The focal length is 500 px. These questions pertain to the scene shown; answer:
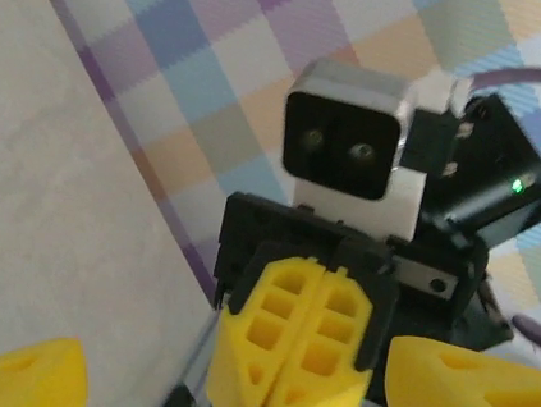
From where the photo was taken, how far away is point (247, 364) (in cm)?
15.4

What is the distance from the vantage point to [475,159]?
0.248m

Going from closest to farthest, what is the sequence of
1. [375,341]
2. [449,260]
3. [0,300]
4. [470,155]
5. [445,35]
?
1. [375,341]
2. [449,260]
3. [470,155]
4. [0,300]
5. [445,35]

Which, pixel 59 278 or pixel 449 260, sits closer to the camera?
pixel 449 260

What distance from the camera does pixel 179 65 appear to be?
0.719m

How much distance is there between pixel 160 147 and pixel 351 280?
0.632 meters

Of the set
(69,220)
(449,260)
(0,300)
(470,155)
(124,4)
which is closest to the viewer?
(449,260)

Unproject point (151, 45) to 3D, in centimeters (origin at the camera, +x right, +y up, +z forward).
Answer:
(-17.5, 23.3, 71.7)

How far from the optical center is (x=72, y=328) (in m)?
0.507

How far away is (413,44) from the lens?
649 mm

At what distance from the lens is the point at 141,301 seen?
0.622m

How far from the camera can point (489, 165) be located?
0.805 ft

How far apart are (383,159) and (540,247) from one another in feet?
2.074

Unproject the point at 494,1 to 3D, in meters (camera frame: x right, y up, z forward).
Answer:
(0.272, 0.245, 0.615)

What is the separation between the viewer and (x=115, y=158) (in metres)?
0.676

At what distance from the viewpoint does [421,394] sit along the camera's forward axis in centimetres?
8.2

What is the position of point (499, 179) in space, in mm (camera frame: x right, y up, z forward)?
(108, 12, 244)

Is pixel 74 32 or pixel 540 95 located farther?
pixel 74 32

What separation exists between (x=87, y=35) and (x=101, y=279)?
388 mm

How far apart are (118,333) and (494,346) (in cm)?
40.2

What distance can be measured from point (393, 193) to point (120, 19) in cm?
63.5

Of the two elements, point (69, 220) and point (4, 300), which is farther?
point (69, 220)

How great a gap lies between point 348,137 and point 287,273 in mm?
53
